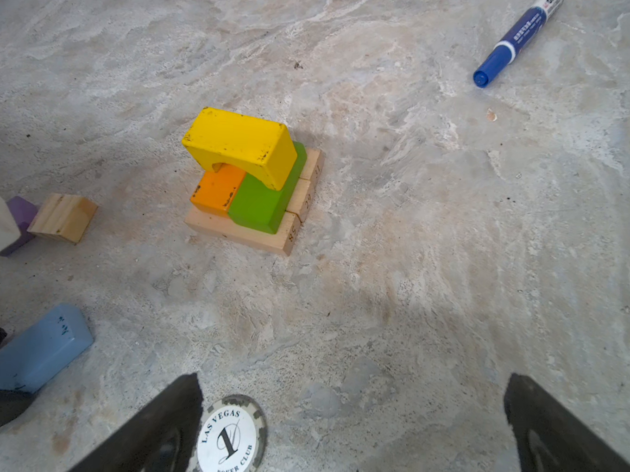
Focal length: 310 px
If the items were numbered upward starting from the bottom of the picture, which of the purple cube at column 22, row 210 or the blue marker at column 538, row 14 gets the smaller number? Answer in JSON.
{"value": "the purple cube"}
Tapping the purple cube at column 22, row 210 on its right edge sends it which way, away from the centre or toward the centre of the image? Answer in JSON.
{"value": "away from the centre"}
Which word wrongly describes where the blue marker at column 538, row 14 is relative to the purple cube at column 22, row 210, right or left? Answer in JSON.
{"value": "left"}
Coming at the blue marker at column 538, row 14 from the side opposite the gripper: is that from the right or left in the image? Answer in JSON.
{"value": "right"}
